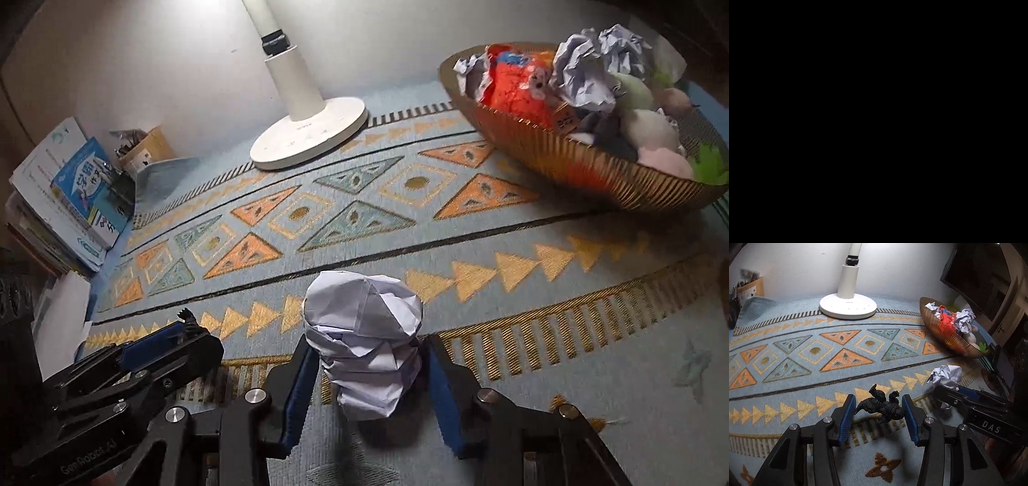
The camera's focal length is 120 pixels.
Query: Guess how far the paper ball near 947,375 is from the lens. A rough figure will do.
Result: Approximately 141 mm.
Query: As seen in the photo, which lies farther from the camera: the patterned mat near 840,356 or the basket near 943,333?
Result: The basket.
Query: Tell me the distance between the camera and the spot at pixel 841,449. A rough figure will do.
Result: Approximately 101 mm.
